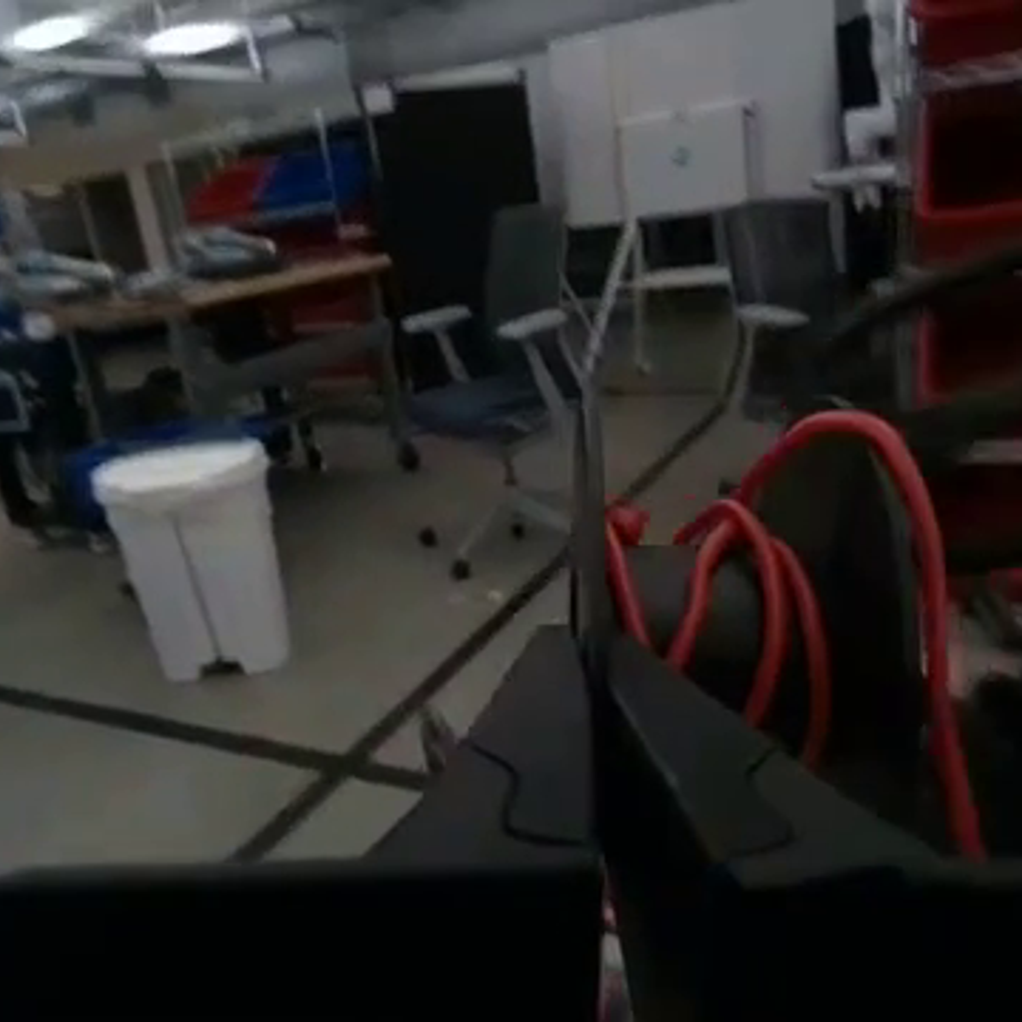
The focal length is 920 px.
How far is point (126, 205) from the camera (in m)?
5.306
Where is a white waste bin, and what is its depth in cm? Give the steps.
Pixel: (183, 495)
Opposite edges: (178, 446), (204, 666)
Apparent span = sqrt((204 - 178)^2 + (666 - 446)^2) = 222 px
Real span: about 61.9 cm
Depth = focal length * real span / apparent span = 920 * 61.9 / 222 = 256.5 cm
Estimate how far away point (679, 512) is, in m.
3.254
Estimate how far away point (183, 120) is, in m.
5.489
